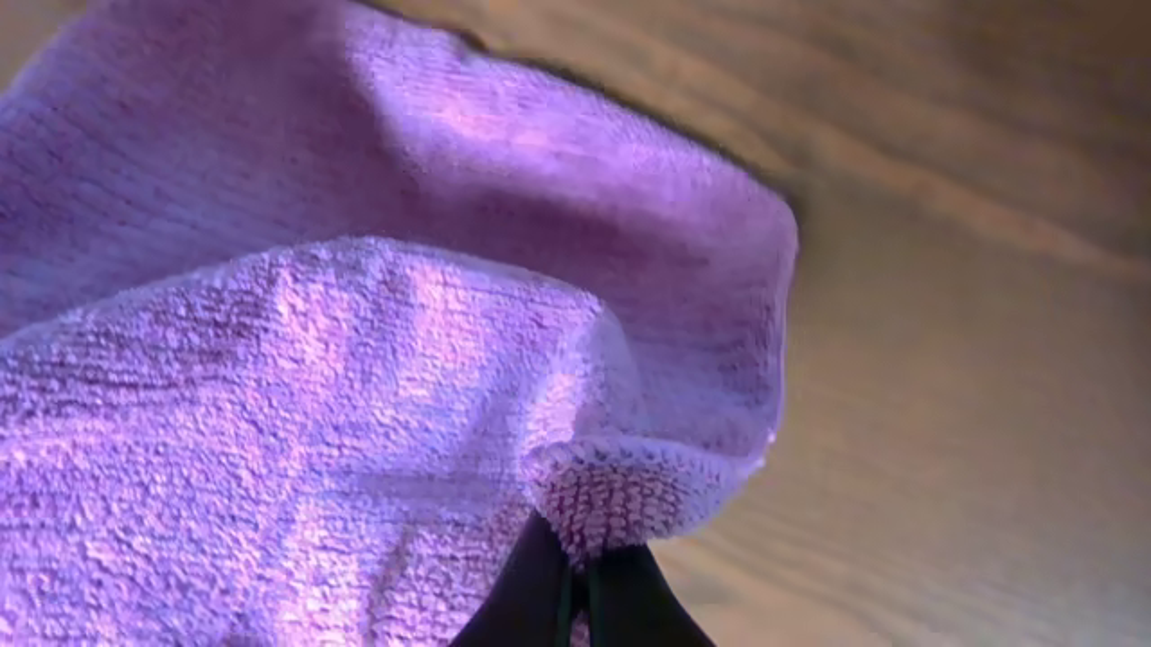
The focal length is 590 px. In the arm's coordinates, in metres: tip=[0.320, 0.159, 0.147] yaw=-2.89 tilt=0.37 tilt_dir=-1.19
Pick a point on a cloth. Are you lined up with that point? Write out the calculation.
Cloth: pixel (445, 230)
Spot straight below the gripper: (590, 381)
Offset right in the image ≈ -0.061 m
Offset up in the image ≈ 0.064 m
Image right, in the arm's axes = (cos(yaw), sin(yaw)) = (cos(-2.89), sin(-2.89)) = (-0.969, -0.249)
Image up, in the arm's axes = (-sin(yaw), cos(yaw)) = (0.249, -0.969)
Move = offset right × image right + offset up × image up = -0.061 × (-0.969, -0.249) + 0.064 × (0.249, -0.969) = (0.075, -0.047) m
Goal = tip + move = (0.320, 0.159) + (0.075, -0.047) = (0.395, 0.112) m
Length of the move = √(0.075² + (-0.047)²) = 0.089 m
Lined up (within 0.02 m)? 0.089 ≥ 0.02, so no
